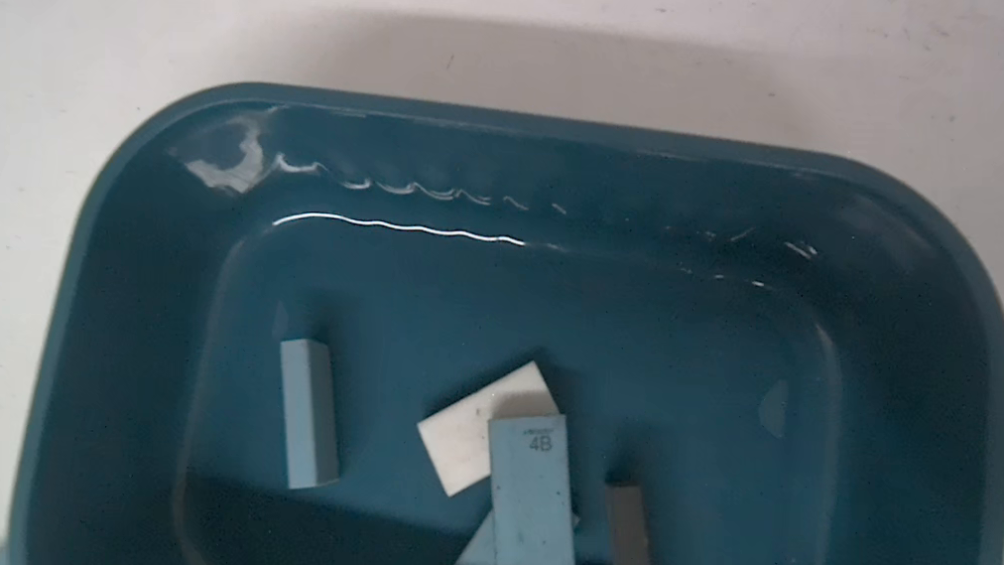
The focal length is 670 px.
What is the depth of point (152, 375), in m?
0.220
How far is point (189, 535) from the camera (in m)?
0.233
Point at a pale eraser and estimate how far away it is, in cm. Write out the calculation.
Position in the image: (510, 397)
Edges: (431, 461), (552, 396)
Apparent size = sqrt((552 - 431)^2 + (461 - 396)^2) = 137 px
Actual size ≈ 4.5 cm
Distance = focal length * actual size / apparent size = 670 * 4.5 / 137 = 22.0 cm
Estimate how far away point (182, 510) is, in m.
0.234
